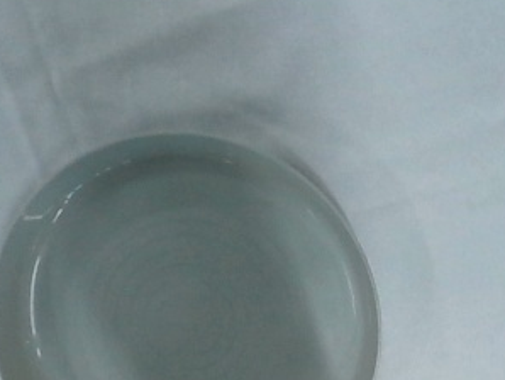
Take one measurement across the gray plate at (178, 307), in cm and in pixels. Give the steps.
Real size ≈ 18.6 cm
Edge pixels: (1, 378), (363, 257)
Size in pixels = √((363 - 1)² + (378 - 257)²) = 382 px
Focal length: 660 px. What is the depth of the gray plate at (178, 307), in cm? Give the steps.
Depth = focal length · real size / size in pixels = 660 · 18.6 / 382 = 32.1 cm
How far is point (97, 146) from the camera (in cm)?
30.2
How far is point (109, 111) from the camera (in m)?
0.300
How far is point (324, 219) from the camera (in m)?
0.301
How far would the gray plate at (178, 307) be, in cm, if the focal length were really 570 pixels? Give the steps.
Depth = focal length · real size / size in pixels = 570 · 18.6 / 382 = 27.8 cm
